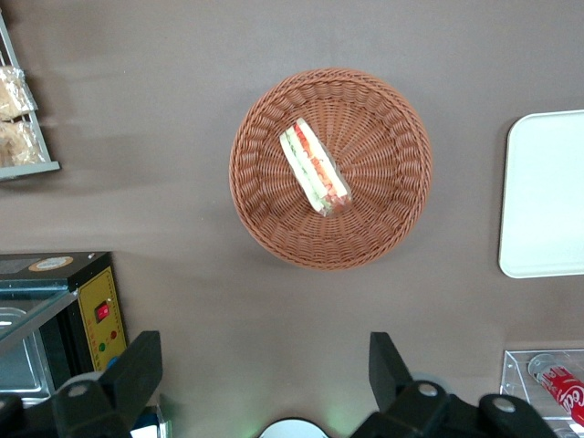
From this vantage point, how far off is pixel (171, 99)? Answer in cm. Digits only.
54.9

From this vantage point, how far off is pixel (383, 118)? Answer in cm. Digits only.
52.4

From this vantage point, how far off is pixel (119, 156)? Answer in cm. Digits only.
57.5

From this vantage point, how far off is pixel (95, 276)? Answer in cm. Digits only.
56.8

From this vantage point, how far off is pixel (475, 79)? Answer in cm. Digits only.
52.3

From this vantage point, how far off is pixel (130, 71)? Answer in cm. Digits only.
54.0

